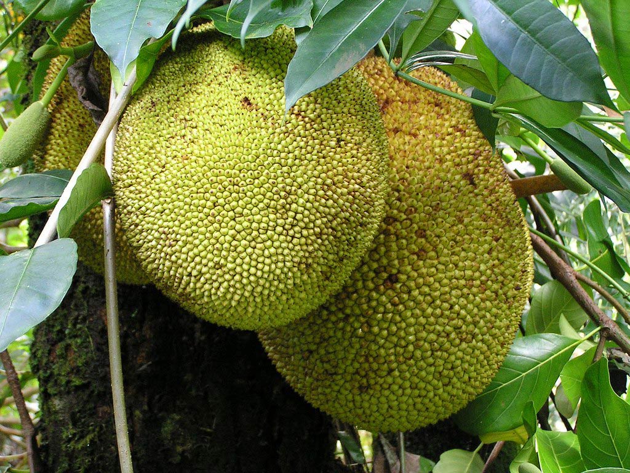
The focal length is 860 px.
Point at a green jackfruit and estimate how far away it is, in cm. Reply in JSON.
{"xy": [418, 274], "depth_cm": 90.1}
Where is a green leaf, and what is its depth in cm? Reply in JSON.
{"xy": [518, 384], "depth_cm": 97.1}
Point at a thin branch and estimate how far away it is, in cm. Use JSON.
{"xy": [88, 157], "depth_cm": 86.8}
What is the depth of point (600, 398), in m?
0.83
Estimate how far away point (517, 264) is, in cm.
95.2
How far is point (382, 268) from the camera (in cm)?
90.3
